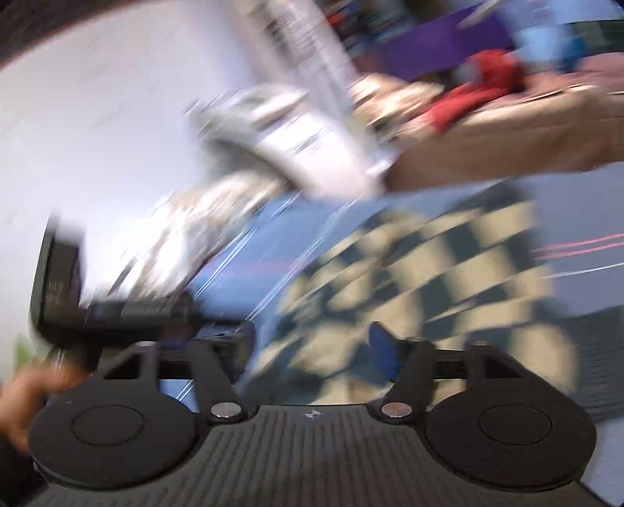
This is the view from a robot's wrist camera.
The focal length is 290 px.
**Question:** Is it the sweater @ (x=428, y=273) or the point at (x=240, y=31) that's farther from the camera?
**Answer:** the point at (x=240, y=31)

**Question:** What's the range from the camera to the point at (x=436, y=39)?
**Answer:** 1387 mm

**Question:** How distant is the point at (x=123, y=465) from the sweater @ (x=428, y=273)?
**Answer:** 310 mm

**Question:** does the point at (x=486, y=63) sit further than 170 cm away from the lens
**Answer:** nope

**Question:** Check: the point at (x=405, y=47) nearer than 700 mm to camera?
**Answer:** nope

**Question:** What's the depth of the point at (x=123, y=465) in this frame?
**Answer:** 33 mm

